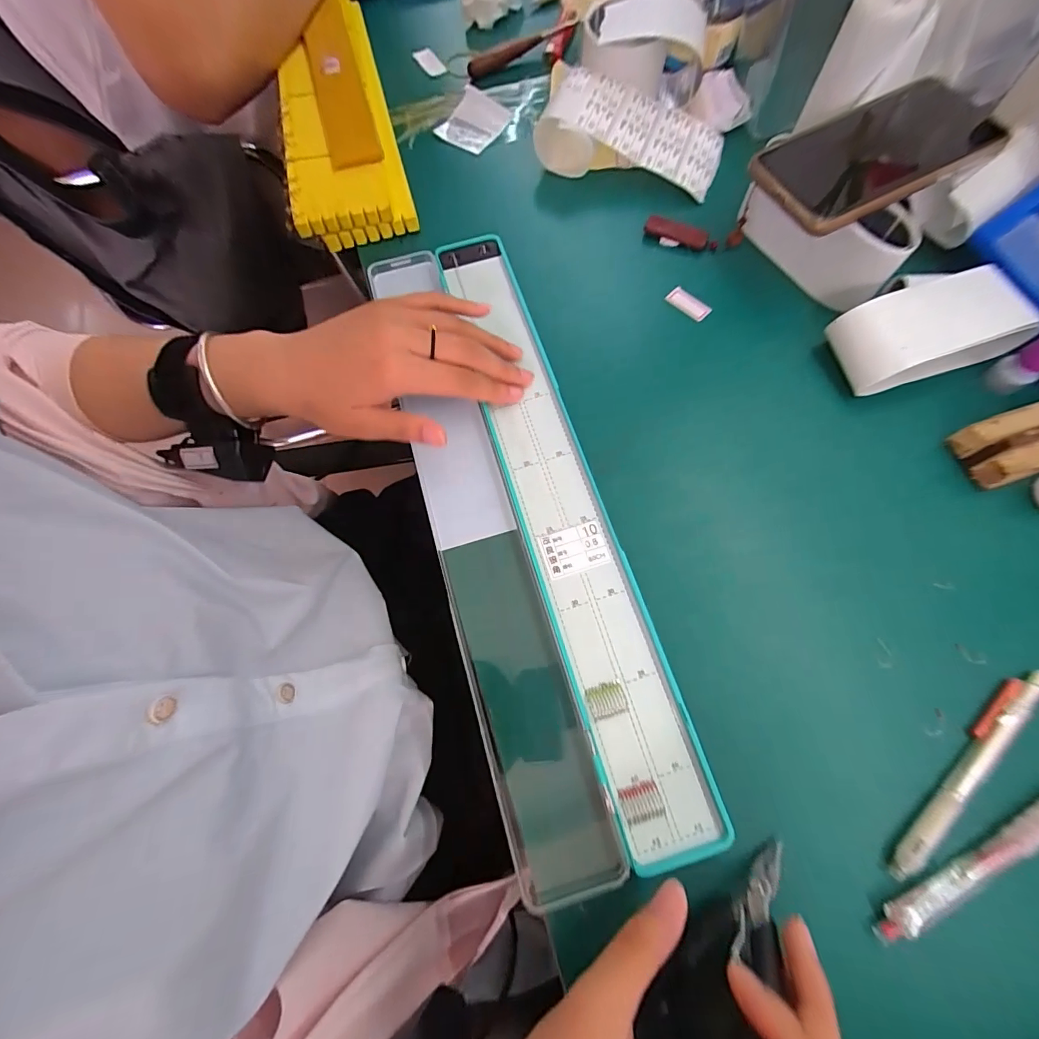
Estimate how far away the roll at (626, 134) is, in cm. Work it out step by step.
Edges: (542, 111), (715, 177)
Actual size: about 16.4 cm
Size in the image = sqrt((715 - 542)^2 + (177 - 111)^2) = 185 px
Focal length: about 460 px
Depth = focal length * actual size / size in the image = 460 * 16.4 / 185 = 40.8 cm
